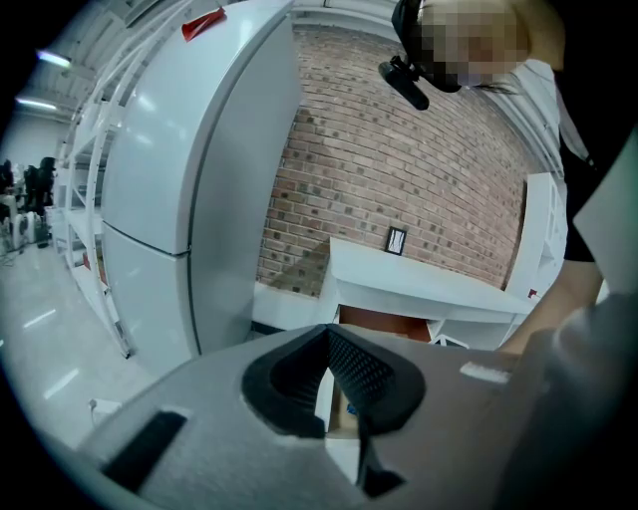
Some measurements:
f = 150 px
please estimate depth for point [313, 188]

797 millimetres

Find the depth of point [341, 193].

802 millimetres

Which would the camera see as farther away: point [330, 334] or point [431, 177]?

Point [431, 177]

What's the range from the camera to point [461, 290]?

368 millimetres

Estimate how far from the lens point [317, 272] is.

894 millimetres

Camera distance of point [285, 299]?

916 millimetres

